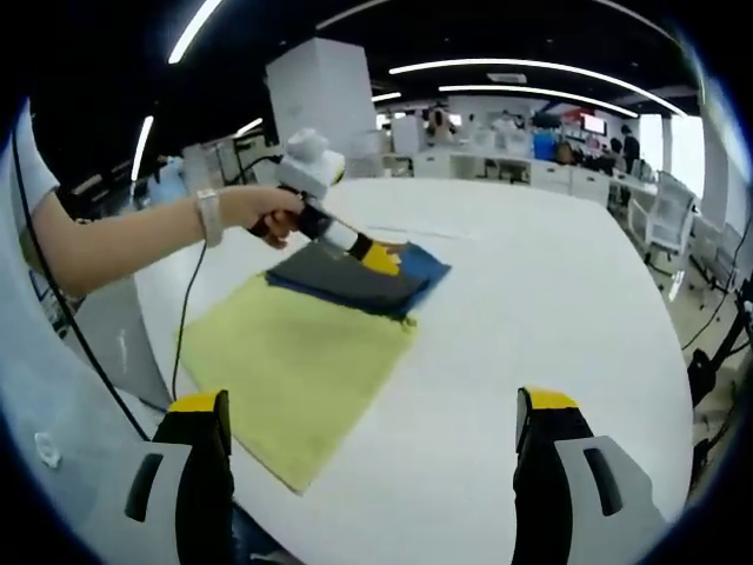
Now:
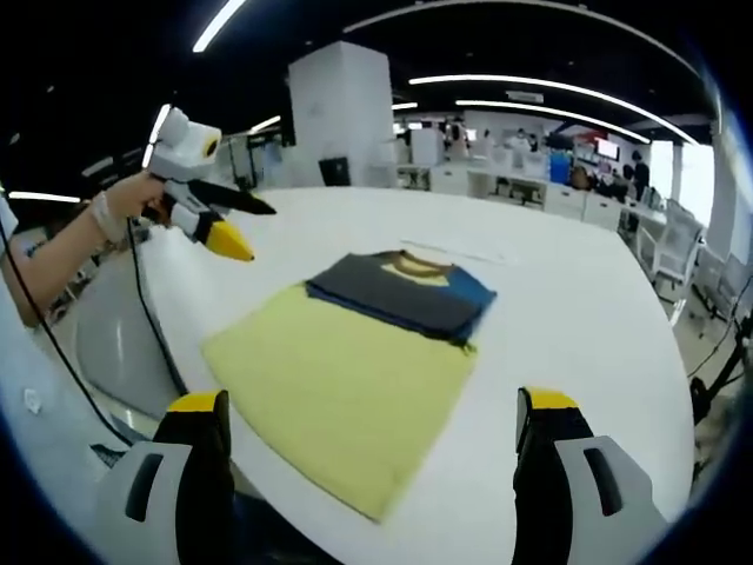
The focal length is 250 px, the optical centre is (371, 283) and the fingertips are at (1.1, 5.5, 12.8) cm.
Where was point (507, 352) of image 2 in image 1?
[453, 325]
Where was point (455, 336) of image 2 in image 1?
[396, 311]
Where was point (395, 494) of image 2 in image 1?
[316, 463]
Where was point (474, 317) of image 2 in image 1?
[419, 291]
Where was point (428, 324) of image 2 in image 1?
[371, 301]
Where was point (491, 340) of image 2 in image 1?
[437, 314]
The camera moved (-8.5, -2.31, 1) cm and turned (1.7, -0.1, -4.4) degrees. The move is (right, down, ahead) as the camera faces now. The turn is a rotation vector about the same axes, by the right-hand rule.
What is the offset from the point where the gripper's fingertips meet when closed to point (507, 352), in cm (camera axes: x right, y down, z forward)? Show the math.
Match in image 1: (453, 325)
Lens distortion: too large to triangulate
Estimated depth ≈ 29.4 cm
Right of the camera ≈ 18.5 cm
Down from the camera ≈ 9.3 cm
From the fingertips = (right, down, depth) - fingertips = (18.5, 9.3, 29.4) - (1.1, 5.5, 12.8) = (17.4, 3.8, 16.6) cm
Between the fingers? no
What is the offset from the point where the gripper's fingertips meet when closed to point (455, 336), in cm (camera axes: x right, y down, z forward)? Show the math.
Match in image 1: (396, 311)
Lens distortion: too large to triangulate
Estimated depth ≈ 32.3 cm
Right of the camera ≈ 11.6 cm
Down from the camera ≈ 7.1 cm
From the fingertips = (right, down, depth) - fingertips = (11.6, 7.1, 32.3) - (1.1, 5.5, 12.8) = (10.5, 1.6, 19.5) cm
Between the fingers? no
